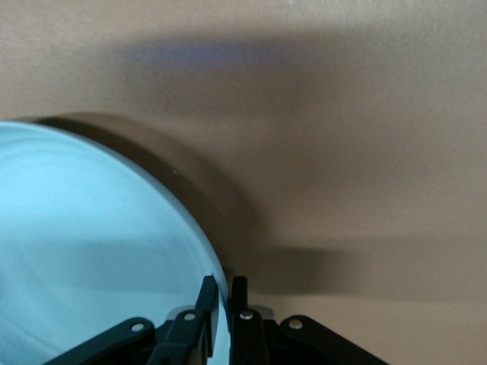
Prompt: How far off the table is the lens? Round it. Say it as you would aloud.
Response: Five inches

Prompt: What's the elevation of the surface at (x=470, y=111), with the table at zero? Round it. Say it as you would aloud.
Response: Zero inches

